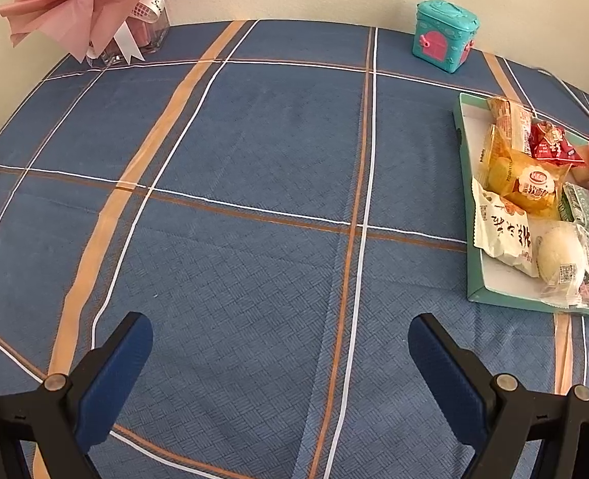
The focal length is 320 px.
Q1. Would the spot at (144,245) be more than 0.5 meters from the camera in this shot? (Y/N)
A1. N.

